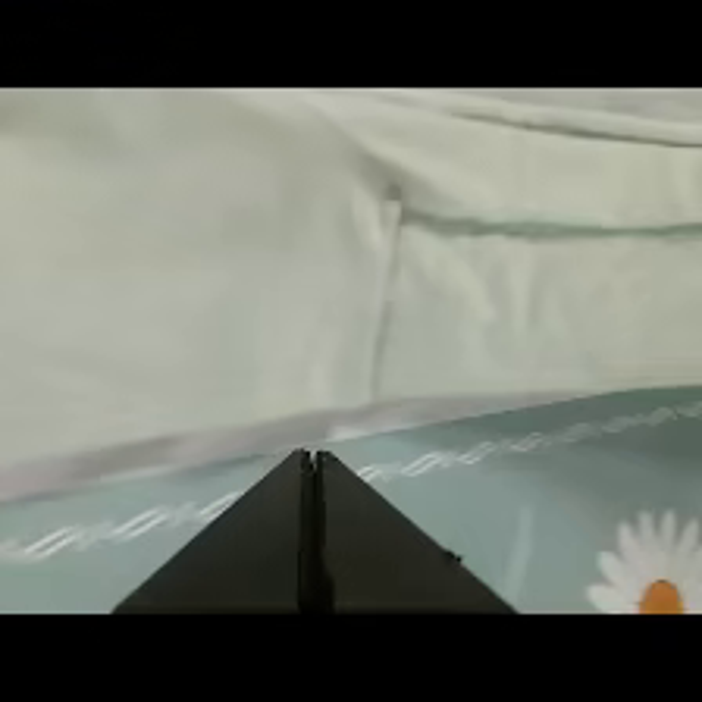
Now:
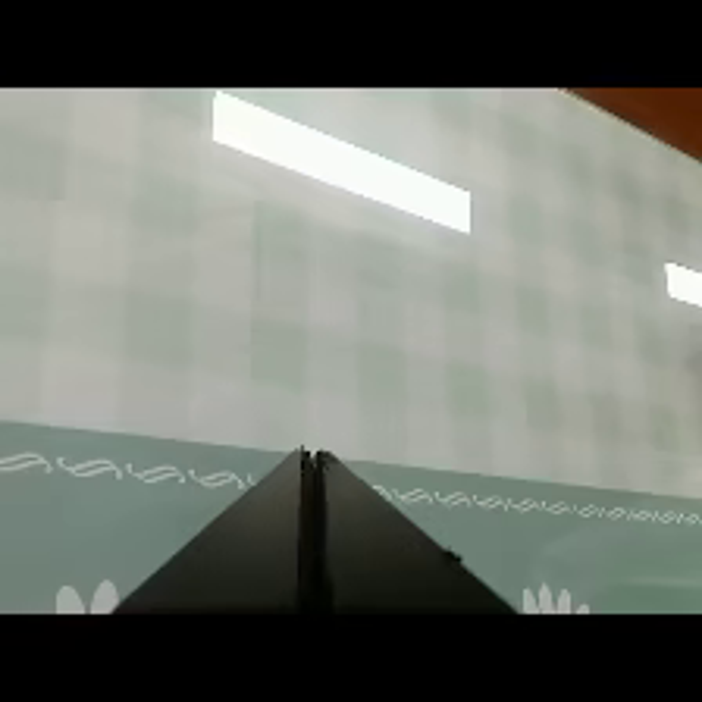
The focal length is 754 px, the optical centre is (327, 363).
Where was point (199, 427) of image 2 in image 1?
[195, 447]
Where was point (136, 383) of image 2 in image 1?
[102, 413]
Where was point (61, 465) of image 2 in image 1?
[24, 546]
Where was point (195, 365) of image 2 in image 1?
[176, 366]
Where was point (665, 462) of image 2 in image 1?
out of view
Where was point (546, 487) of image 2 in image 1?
[642, 399]
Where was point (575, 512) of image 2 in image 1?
[679, 420]
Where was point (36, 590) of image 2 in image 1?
out of view
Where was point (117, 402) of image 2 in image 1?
[81, 445]
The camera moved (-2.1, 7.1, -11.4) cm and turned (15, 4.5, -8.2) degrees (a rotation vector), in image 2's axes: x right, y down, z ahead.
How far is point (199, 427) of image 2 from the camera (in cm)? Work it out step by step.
Match in image 1: (195, 447)
Lens distortion: small
Without the rotation = (195, 447) rotated by (-15, -4.5, 8.2) degrees = (96, 634)
Shift in y = 634 - 427 = 207 px
Pixels from centre = 634 - 363 = 271 px
Depth = (focal length * move down - pixels from centre * move ahead) / shift = (754 * 7.1 - 271 * (-11.4)) / 207 = (5353.4 - (-3089.4)) / 207 = 8442.8 / 207 = 40.8 cm
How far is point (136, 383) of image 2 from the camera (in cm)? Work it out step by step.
Match in image 1: (102, 413)
Lens distortion: small
Without the rotation = (102, 413) rotated by (-15, -4.5, 8.2) degrees = (3, 583)
Shift in y = 583 - 383 = 200 px
Pixels from centre = 583 - 363 = 220 px
Depth = (focal length * move down - pixels from centre * move ahead) / shift = (754 * 7.1 - 220 * (-11.4)) / 200 = (5353.4 - (-2508)) / 200 = 7861.4 / 200 = 39.3 cm
